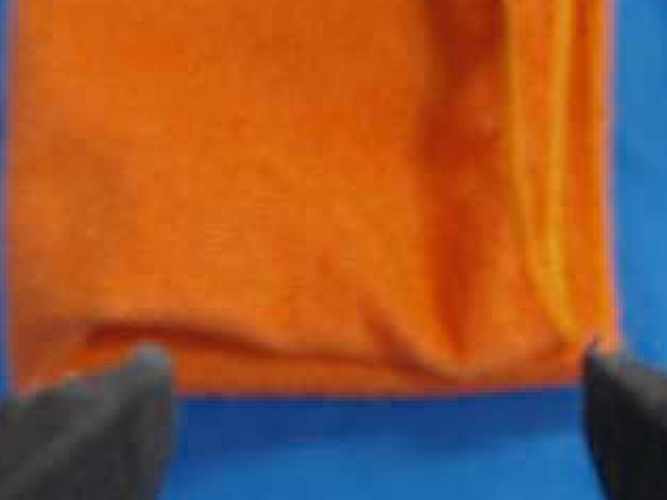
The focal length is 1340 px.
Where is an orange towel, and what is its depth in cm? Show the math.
Location: (307, 150)
Edges: (9, 114), (606, 114)
Size in the image = 606 - 9 = 597 px
Physical size ≈ 14.8 cm
Depth = focal length × physical size / size in the image = 1340 × 14.8 / 597 = 33.2 cm
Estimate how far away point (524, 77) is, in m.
0.329
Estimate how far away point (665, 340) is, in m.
0.309
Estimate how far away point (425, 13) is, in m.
0.341
